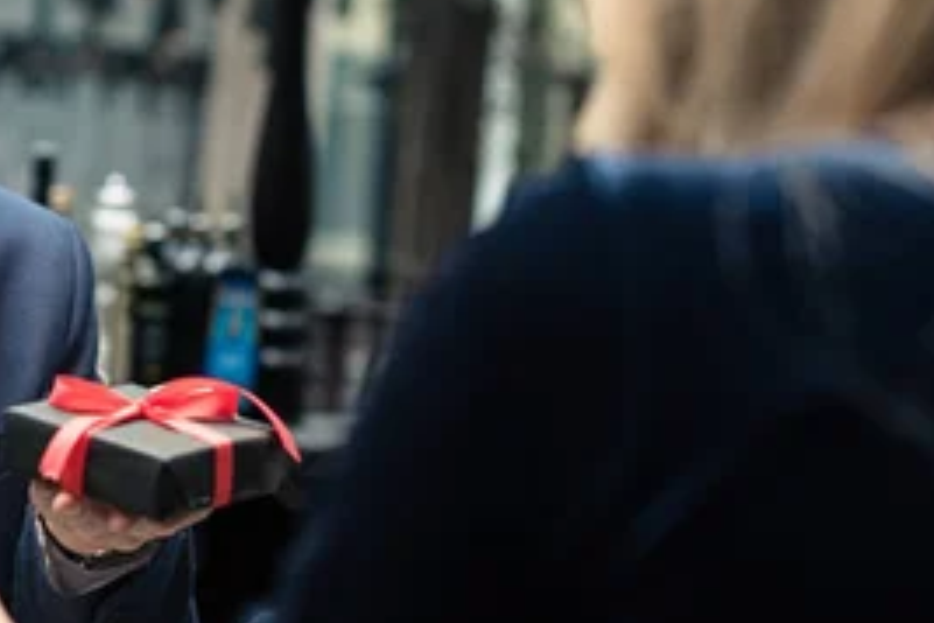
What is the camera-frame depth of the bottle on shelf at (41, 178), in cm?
379.1
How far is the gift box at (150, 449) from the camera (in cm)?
123.4
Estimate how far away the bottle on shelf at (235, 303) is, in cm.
383.2
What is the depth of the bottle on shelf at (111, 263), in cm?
386.9
